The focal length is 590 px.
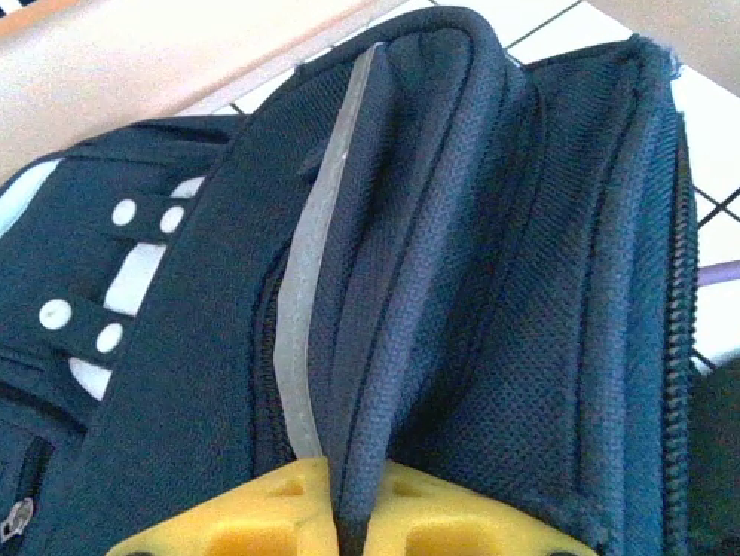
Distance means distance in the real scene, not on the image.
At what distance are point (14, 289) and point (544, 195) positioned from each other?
0.301 meters

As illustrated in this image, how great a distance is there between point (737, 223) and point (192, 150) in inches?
13.98

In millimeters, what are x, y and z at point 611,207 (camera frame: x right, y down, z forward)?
(34, -10, 85)

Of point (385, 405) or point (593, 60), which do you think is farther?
point (593, 60)

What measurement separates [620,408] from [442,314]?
0.026 meters

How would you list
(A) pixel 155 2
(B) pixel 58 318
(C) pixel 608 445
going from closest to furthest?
1. (C) pixel 608 445
2. (B) pixel 58 318
3. (A) pixel 155 2

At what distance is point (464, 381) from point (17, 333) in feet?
0.923

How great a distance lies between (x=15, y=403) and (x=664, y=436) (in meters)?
0.293

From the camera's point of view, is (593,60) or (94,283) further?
(94,283)

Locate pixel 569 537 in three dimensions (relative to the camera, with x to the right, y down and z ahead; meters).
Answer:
(0.023, 0.030, 0.069)

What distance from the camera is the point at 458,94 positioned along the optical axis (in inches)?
3.45

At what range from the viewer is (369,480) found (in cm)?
7.3

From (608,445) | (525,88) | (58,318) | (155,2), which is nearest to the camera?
(608,445)

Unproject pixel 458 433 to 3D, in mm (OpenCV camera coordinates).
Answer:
(13, 22, 85)

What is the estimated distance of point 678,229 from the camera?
3.50 inches

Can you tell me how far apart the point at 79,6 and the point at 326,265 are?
370 mm

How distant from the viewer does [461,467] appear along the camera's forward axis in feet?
0.273

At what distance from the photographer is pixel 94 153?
345mm

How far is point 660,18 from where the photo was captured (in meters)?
0.518

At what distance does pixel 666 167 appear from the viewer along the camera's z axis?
9.0 cm

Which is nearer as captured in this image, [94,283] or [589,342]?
[589,342]

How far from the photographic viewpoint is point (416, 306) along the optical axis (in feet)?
0.254

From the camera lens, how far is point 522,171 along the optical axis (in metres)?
0.099
